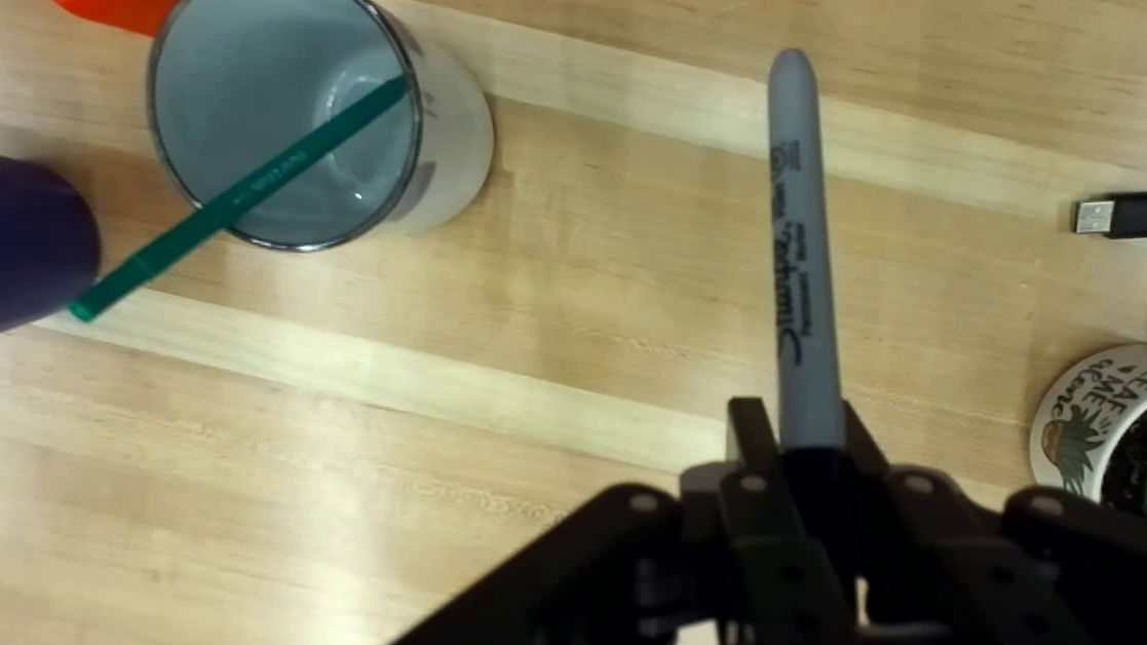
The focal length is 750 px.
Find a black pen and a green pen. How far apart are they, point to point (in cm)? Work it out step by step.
Black pen: at (803, 247), depth ≈ 15.7 cm
Green pen: at (235, 199), depth ≈ 20.3 cm
Gap in the image plane ≈ 14.6 cm
Depth gap = 20.3 - 15.7 = 4.6 cm
Straight-line distance = sqrt(gap in the image plane^2 + depth gap^2) = sqrt(14.6^2 + 4.6^2) = 15.3 cm
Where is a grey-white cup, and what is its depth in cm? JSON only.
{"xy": [441, 144], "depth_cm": 22.0}
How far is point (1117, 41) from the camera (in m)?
0.276
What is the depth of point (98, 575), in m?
0.341
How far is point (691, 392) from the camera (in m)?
0.314
